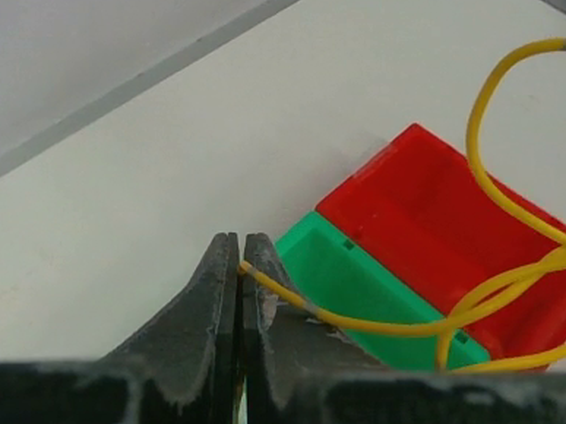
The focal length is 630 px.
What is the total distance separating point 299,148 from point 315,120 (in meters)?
0.04

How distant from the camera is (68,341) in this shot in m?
0.44

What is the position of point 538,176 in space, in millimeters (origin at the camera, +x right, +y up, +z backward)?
(229, 33, -577)

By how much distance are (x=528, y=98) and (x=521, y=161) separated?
8.7 centimetres

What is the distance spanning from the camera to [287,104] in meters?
0.59

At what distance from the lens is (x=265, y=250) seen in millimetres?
131

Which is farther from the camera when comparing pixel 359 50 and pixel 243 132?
pixel 359 50

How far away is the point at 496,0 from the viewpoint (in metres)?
0.72

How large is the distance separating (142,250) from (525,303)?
29.3 centimetres

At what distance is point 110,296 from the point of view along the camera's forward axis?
1.519 feet

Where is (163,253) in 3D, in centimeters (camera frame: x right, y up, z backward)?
(-9.3, -3.2, -48.7)

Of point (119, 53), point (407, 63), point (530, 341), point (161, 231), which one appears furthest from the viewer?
point (407, 63)

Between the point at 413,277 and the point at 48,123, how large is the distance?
0.34 metres

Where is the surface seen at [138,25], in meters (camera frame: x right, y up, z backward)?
(-0.132, 0.169, -0.557)

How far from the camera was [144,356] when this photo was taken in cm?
7.9

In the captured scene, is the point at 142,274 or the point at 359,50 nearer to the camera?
the point at 142,274

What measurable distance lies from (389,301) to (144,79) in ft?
1.07

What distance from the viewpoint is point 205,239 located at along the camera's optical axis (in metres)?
0.50

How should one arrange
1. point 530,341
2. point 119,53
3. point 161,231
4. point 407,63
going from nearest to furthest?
point 530,341 → point 161,231 → point 119,53 → point 407,63

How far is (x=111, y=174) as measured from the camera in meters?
0.52

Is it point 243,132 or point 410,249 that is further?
point 243,132

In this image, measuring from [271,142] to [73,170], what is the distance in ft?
0.57

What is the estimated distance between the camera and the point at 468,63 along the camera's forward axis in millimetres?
653
